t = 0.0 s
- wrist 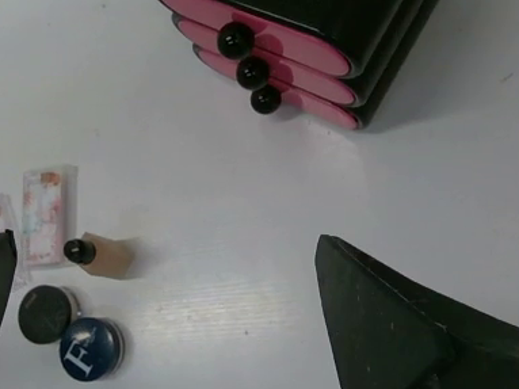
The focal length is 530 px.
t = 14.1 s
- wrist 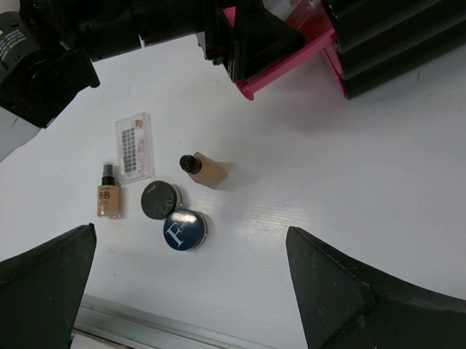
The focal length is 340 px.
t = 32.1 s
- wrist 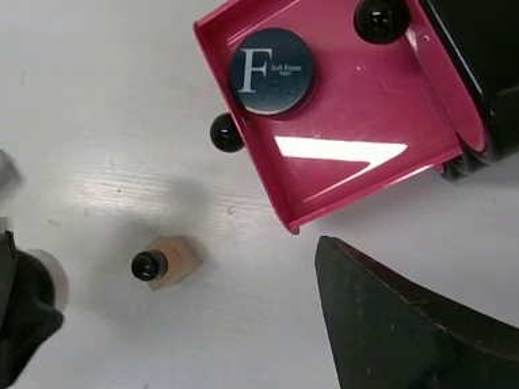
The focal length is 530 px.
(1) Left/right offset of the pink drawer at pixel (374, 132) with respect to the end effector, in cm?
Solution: 13.8 cm right
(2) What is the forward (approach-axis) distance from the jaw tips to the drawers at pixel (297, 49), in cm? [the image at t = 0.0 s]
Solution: 25.3 cm
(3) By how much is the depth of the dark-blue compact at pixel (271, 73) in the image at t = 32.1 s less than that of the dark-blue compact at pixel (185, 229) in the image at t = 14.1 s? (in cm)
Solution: 12.0 cm
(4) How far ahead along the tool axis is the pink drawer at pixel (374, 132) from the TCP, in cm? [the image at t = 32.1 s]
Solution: 18.3 cm
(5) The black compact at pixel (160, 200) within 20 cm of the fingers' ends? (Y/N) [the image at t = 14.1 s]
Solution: N
